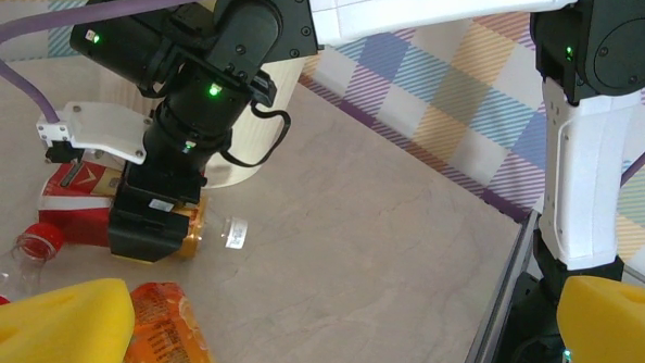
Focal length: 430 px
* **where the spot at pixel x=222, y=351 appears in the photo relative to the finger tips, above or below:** below
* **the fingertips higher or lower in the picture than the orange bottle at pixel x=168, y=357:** higher
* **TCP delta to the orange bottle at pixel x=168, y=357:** left: 4.6 in, down: 7.3 in and forward: 4.9 in
